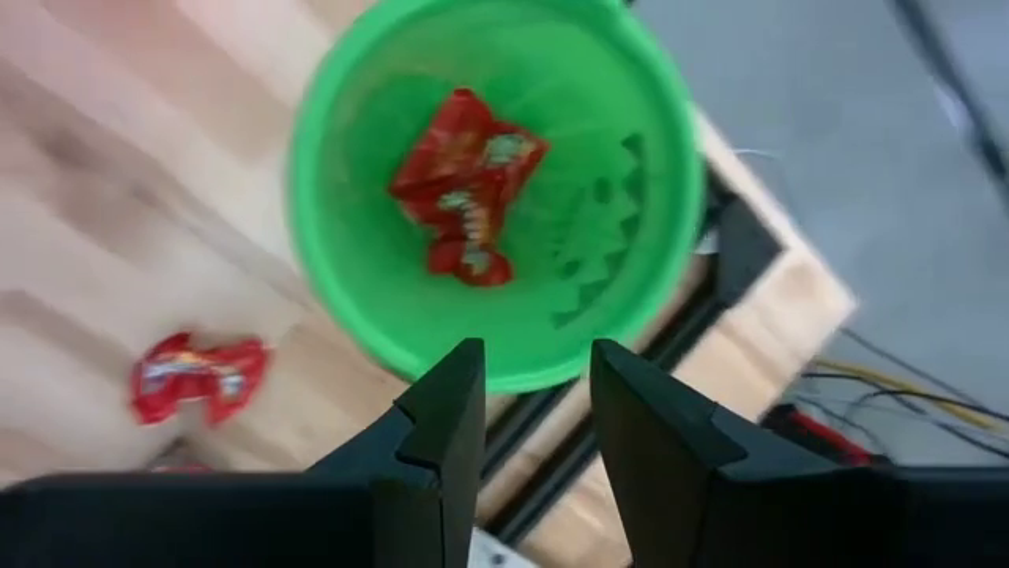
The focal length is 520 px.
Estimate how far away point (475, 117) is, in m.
0.308
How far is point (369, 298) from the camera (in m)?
0.214
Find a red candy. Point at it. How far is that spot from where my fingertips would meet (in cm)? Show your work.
Where the fingertips would meet: at (551, 367), depth ≈ 10.9 cm
Red candy: at (478, 155), depth ≈ 31.0 cm
Ahead = object depth - fingertip depth = 31.0 - 10.9 = 20.1 cm
Right of the fingertips ≈ -2.4 cm
Down from the fingertips ≈ -9.3 cm
Total distance = √(ahead² + right² + down²) = √(20.1² + (-2.4)² + (-9.3)²) = 22.3 cm
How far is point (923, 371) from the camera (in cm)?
163.5
